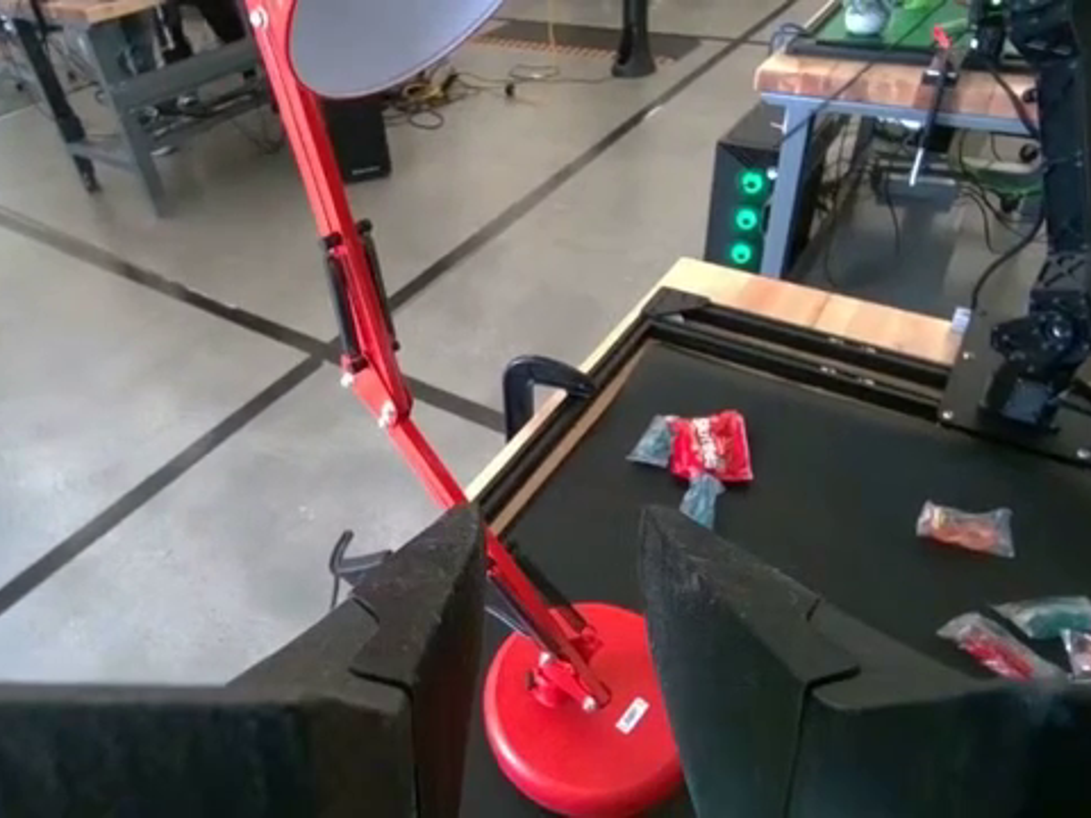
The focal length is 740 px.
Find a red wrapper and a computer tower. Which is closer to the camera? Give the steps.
Red wrapper: pixel (712, 446), depth ~ 68.0 cm
Computer tower: pixel (348, 123), depth ~ 330.6 cm
Compare the depths: 68.0 < 330.6
Closer to the camera: red wrapper
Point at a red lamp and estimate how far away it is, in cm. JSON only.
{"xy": [576, 723], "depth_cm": 48.1}
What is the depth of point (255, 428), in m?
2.13
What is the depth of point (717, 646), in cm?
7.7
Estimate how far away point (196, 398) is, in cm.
227.6
